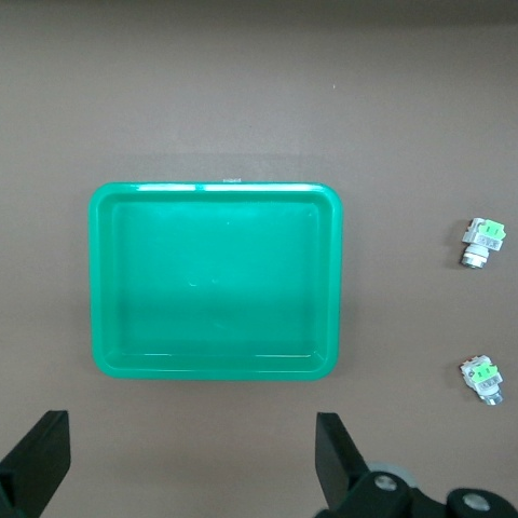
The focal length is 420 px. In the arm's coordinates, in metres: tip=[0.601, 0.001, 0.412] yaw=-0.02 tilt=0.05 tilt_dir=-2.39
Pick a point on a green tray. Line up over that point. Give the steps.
Green tray: pixel (215, 277)
Where the gripper would land: (223, 271)
Gap right in the picture ~ -0.011 m
Gap up in the picture ~ -0.008 m
Picture right, in the arm's axes = (cos(yaw), sin(yaw)) = (cos(-0.02), sin(-0.02)) = (1.000, -0.020)
Picture up, in the arm's axes = (-sin(yaw), cos(yaw)) = (0.020, 1.000)
Move = gap right * picture right + gap up * picture up = -0.011 * (1.000, -0.020) + (-0.008) * (0.020, 1.000) = (-0.011, -0.008) m
Target = tip + move = (0.601, 0.001) + (-0.011, -0.008) = (0.590, -0.007) m
Distance to move = sqrt((-0.011)**2 + (-0.008)**2) = 0.014 m
Already lined up (within 0.02 m)? 0.014 < 0.02, so yes
